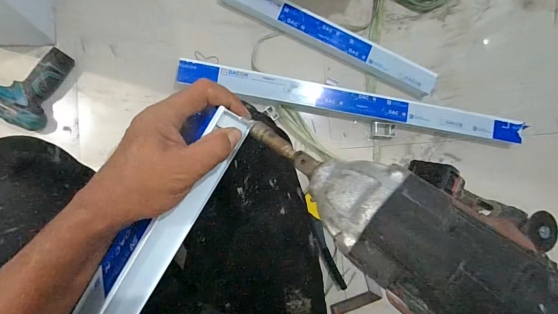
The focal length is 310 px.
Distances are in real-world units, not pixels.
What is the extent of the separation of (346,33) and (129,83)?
541mm

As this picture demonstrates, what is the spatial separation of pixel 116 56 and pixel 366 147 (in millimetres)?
650

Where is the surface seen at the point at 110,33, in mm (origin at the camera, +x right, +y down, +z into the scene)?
(-390, -287, 703)

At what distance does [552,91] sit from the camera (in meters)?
1.007

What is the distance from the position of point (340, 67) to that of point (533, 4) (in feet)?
2.053

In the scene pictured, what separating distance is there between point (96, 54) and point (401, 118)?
2.482 feet

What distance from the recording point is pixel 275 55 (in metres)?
0.776

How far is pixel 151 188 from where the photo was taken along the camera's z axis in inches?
9.07

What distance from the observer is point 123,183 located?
22.9 centimetres

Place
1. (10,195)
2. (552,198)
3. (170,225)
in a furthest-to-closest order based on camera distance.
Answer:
(552,198)
(10,195)
(170,225)

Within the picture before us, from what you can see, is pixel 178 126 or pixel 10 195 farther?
pixel 10 195

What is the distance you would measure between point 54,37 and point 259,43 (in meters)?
0.470

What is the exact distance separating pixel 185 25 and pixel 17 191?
55.1 centimetres

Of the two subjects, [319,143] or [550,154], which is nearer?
[319,143]

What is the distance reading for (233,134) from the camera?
26.6 centimetres

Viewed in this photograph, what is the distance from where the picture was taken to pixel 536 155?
41.36 inches

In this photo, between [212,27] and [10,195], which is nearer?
[10,195]

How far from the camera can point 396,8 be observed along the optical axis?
0.819 meters

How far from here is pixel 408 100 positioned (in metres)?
0.784

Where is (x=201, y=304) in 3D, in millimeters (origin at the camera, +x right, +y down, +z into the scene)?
(-91, 174, 361)

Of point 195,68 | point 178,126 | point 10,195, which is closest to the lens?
point 178,126

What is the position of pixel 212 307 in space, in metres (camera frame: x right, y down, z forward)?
(-0.079, 0.179, 0.363)

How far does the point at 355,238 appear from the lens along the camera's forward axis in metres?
0.160
